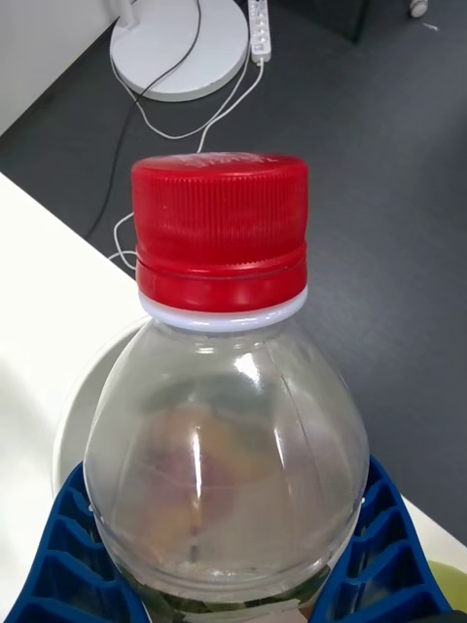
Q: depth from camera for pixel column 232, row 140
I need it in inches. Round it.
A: ~59 in
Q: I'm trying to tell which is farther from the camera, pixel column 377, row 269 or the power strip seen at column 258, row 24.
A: the power strip seen at column 258, row 24
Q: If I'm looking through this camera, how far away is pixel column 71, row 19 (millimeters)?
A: ~1561 mm
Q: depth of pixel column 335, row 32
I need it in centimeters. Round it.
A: ~162 cm
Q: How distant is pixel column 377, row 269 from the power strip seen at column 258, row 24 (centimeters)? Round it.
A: ~117 cm
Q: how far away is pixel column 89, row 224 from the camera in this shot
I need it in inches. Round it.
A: ~56 in
